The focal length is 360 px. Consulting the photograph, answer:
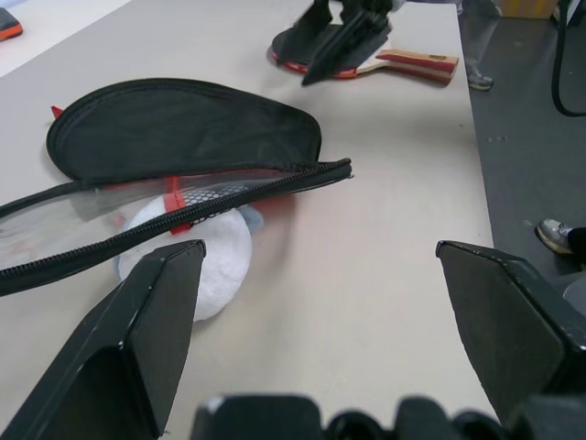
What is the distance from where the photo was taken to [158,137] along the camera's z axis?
352 mm

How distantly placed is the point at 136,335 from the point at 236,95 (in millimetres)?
372

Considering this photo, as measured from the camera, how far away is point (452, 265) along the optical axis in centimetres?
9.8

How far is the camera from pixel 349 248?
0.263m

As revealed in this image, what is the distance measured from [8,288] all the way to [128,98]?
30.1cm

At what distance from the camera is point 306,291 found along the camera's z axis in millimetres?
239

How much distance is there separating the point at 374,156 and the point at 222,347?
0.704 ft

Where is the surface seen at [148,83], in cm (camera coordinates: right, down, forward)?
(-16.8, -16.1, 41.1)

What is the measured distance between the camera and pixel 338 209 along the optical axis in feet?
0.948

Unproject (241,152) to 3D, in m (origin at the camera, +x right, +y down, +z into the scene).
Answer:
(-0.049, -0.065, 0.334)

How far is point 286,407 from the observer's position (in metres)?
0.052

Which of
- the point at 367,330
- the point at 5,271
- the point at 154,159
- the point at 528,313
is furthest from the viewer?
the point at 154,159

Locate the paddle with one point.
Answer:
(366, 61)

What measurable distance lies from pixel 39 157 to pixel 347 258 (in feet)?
0.977

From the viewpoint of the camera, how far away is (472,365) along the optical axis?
0.084 m

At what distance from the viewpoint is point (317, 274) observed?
248mm

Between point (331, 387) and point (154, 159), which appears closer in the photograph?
point (331, 387)

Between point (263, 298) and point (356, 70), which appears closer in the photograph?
point (263, 298)
